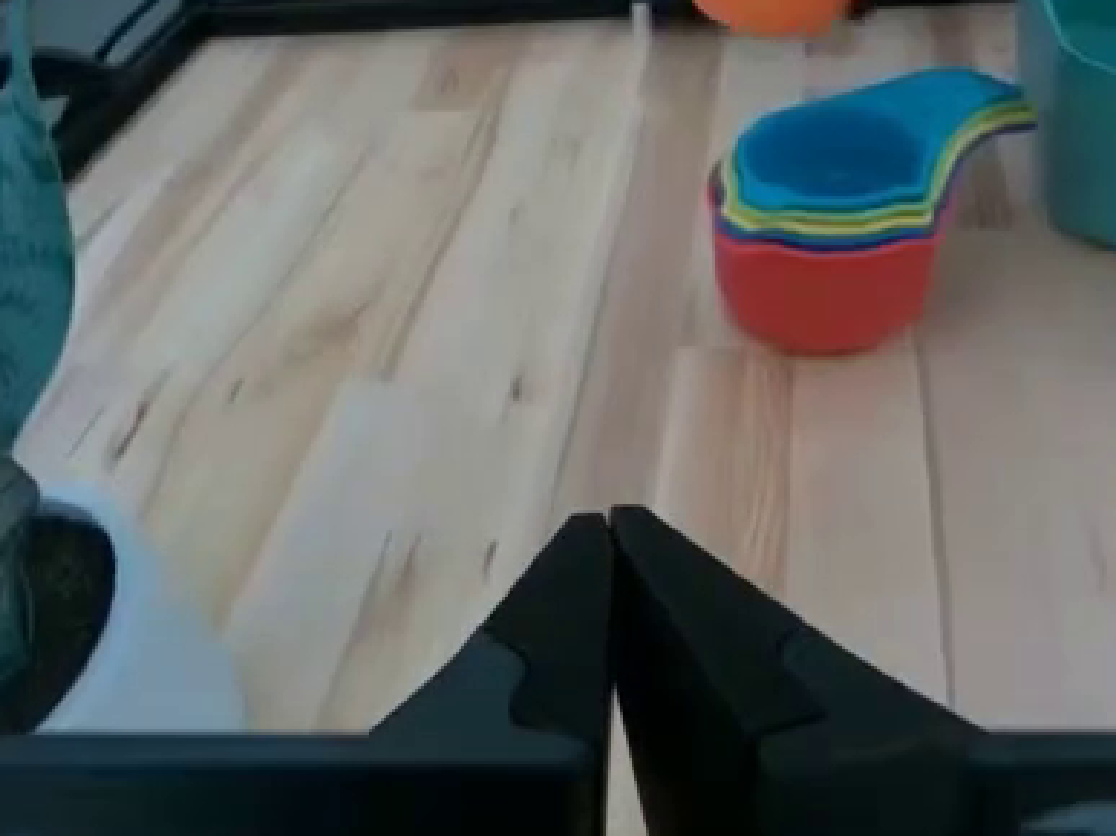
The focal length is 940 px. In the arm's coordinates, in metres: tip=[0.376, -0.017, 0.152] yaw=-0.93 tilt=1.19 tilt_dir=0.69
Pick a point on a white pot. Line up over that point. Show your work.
White pot: at (157, 681)
Going straight down, the gripper lands: below the picture
Error right in the picture: about -0.113 m
Error up in the picture: about 0.053 m
Picture right, in the arm's axes = (cos(yaw), sin(yaw)) = (cos(-0.93), sin(-0.93)) = (0.598, -0.802)
Picture up, in the arm's axes = (-sin(yaw), cos(yaw)) = (0.802, 0.598)
Move = error right * picture right + error up * picture up = -0.113 * (0.598, -0.802) + 0.053 * (0.802, 0.598) = (-0.025, 0.122) m
New position = tip + move = (0.376, -0.017) + (-0.025, 0.122) = (0.351, 0.105) m
Distance to move = sqrt((-0.025)^2 + 0.122^2) = 0.125 m
Lined up already (within 0.02 m)? 0.125 >= 0.02, so no
